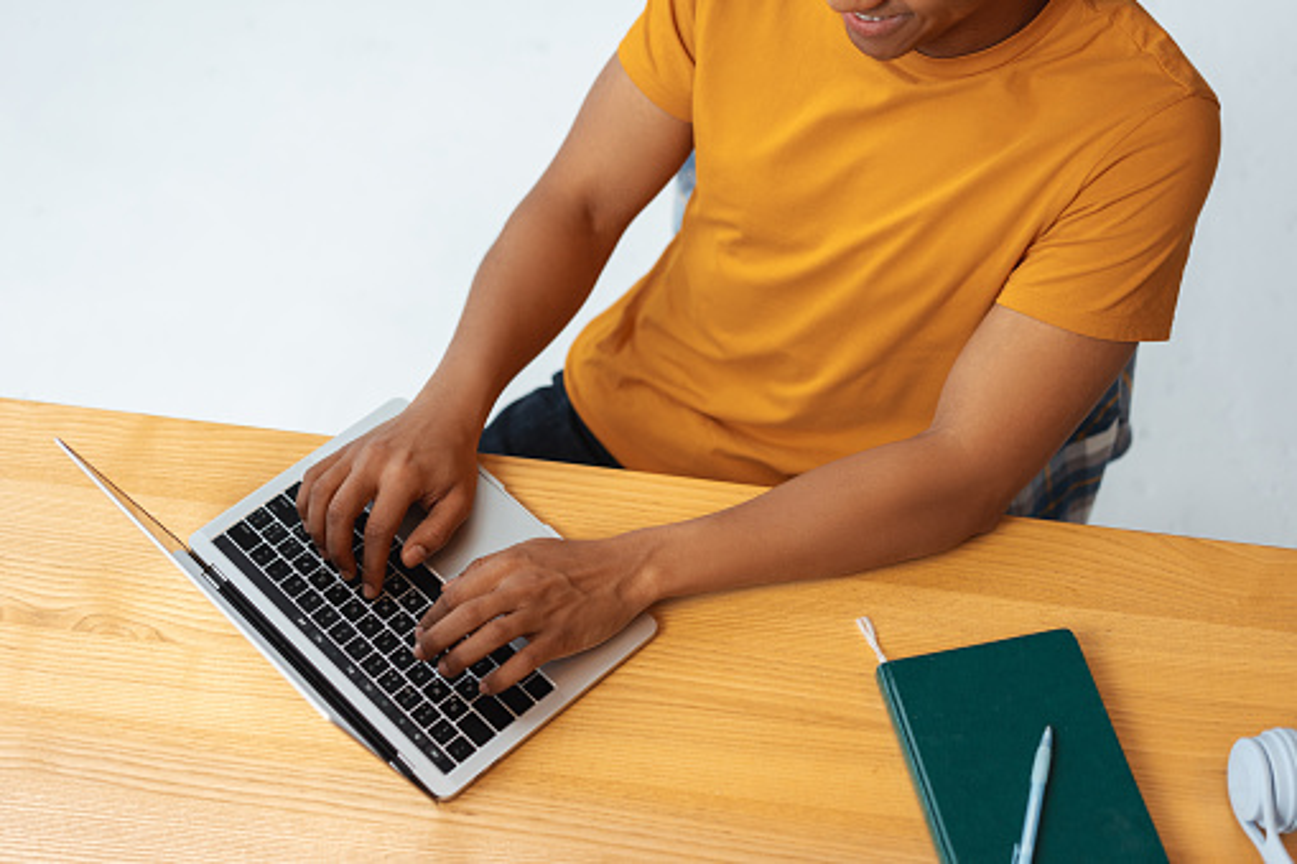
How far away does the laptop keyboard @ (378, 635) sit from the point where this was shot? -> about 1.42 m
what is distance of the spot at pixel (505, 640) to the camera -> about 1.41 m
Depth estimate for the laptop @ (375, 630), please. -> about 1.43 m
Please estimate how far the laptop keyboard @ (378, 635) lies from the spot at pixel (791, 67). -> about 0.55 m
